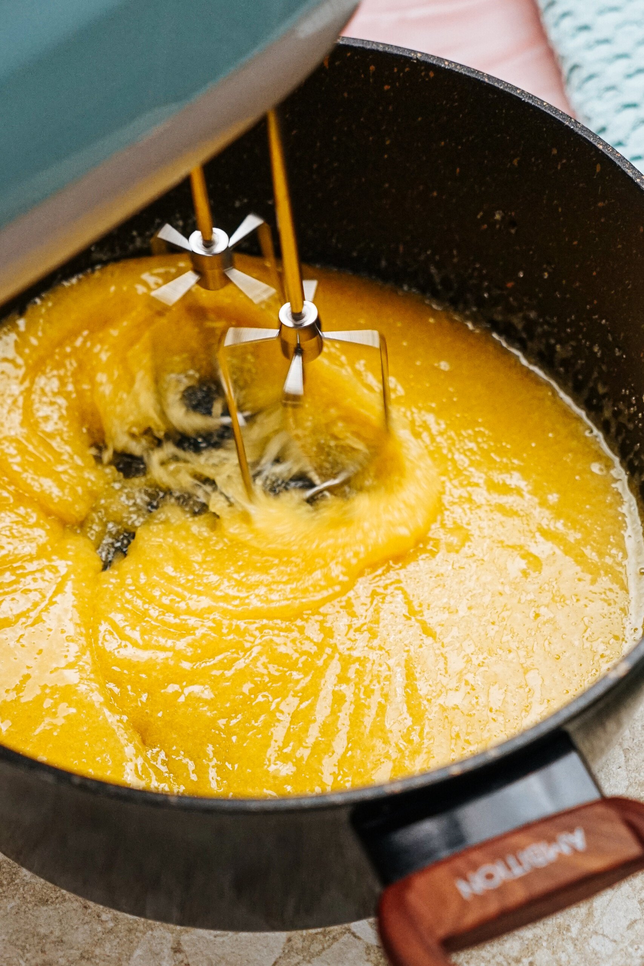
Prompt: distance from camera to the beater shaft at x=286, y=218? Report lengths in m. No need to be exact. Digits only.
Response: 0.42

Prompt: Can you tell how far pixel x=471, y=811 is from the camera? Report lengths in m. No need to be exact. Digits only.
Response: 0.34

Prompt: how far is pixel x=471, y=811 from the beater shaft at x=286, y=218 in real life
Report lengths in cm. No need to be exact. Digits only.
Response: 19

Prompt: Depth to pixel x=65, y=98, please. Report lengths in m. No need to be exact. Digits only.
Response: 0.32

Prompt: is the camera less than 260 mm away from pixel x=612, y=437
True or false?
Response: False.

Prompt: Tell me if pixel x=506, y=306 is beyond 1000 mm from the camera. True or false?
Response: False.

